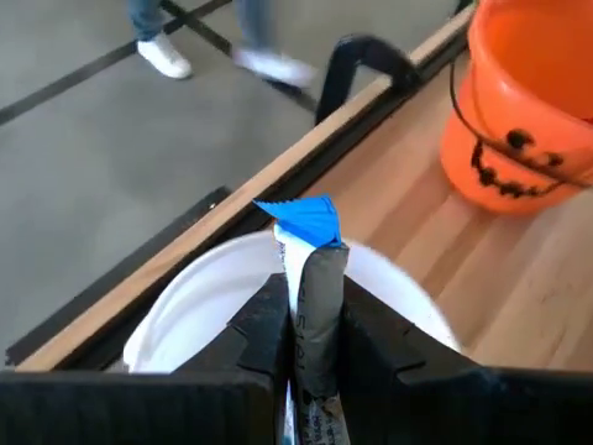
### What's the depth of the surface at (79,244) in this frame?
roughly 1.240 m

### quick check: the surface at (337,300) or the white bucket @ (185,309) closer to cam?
the surface at (337,300)

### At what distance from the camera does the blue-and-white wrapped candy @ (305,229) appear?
roughly 0.086 m

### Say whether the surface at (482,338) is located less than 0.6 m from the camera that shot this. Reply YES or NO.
YES

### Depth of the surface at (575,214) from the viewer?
roughly 0.386 m

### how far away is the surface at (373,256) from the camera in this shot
roughly 0.212 m

